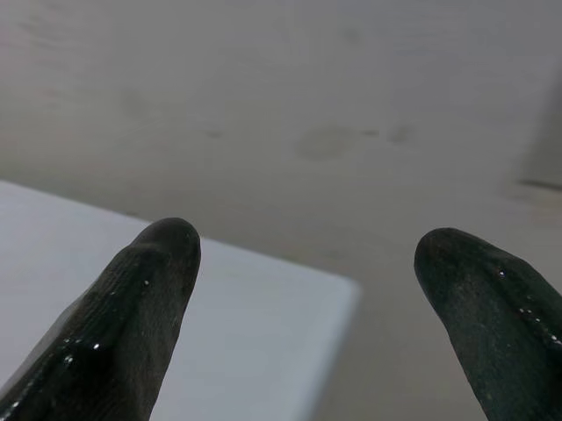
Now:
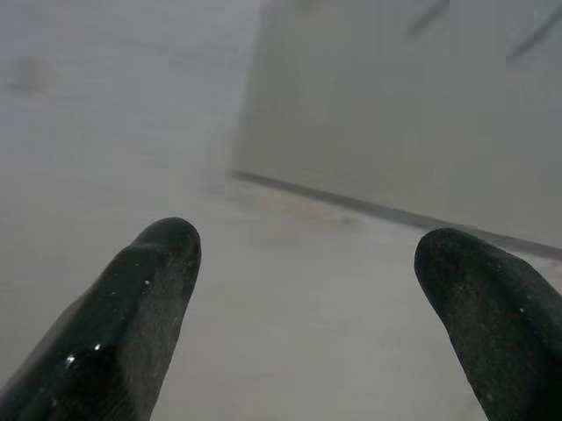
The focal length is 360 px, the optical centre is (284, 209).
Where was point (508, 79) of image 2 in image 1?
out of view
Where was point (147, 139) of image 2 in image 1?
[407, 160]
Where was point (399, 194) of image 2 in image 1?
out of view
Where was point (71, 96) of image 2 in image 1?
[367, 140]
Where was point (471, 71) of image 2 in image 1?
out of view
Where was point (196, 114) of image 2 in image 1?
[439, 144]
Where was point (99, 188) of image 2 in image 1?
[374, 191]
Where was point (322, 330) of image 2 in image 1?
hidden
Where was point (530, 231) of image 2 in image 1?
out of view
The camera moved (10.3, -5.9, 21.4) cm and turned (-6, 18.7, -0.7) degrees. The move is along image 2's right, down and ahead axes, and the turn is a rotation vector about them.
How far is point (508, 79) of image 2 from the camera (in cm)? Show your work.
Same point in image 1: out of view, so can't triangulate
Depth by eye ≈ 23.0 cm
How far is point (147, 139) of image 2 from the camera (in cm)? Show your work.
Same point in image 1: (407, 160)
Lens distortion: small
With the camera's turn undone = (407, 160) rotated by (6, -18.7, 0.7) degrees = (287, 125)
Shift in x = 287 - 147 = 140 px
Pixels from centre = 287 - 284 = 3 px
Depth = (focal length * move right - pixels from centre * move ahead) / shift = (360 * 10.3 - 3 * 21.4) / 140 = (3708 - 64.2) / 140 = 3643.8 / 140 = 26.0 cm
